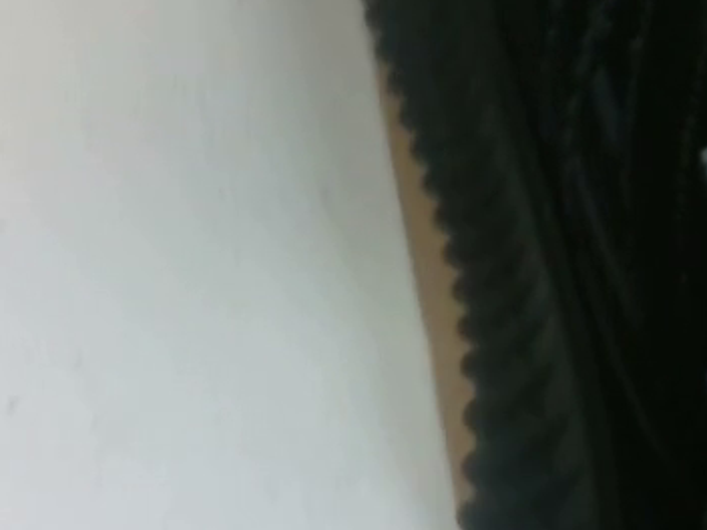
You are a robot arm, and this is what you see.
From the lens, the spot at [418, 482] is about 42.4 centimeters away.
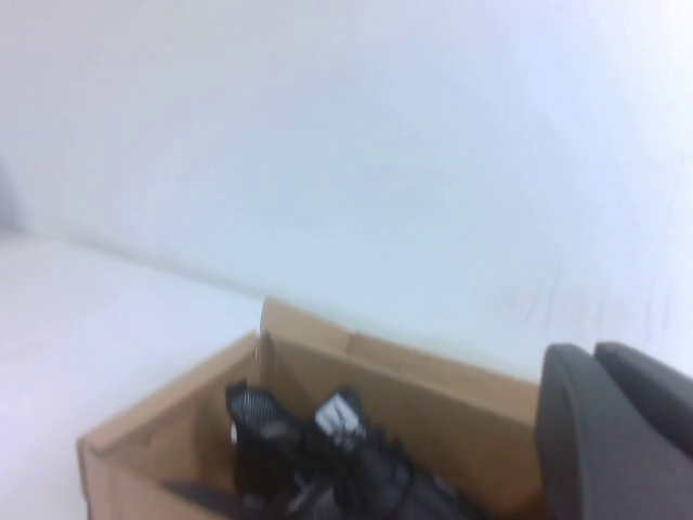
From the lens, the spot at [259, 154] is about 87.6 centimeters away.
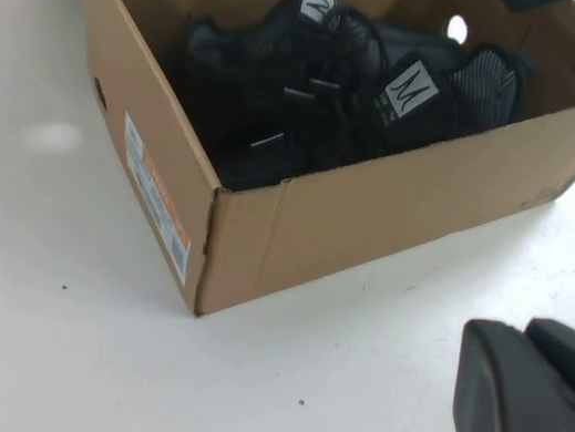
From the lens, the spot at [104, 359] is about 39.1 centimeters away.
